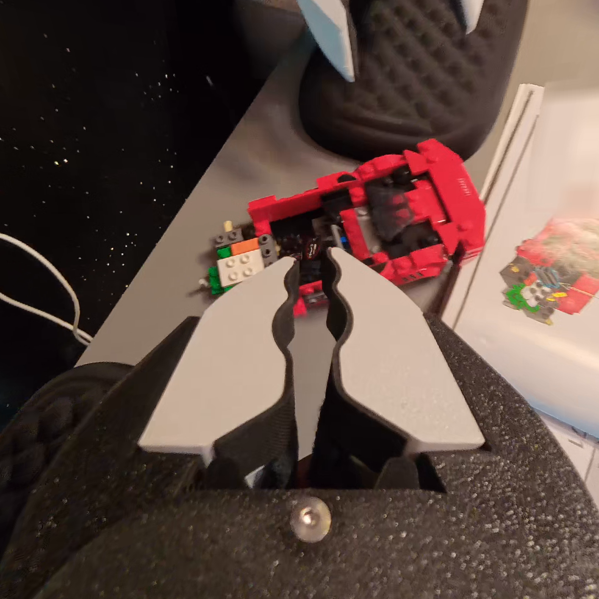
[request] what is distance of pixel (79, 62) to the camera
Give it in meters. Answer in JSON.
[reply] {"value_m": 0.195}
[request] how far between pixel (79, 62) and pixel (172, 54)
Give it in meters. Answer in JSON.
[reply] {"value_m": 0.066}
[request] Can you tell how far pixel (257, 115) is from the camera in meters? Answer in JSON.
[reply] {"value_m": 0.232}
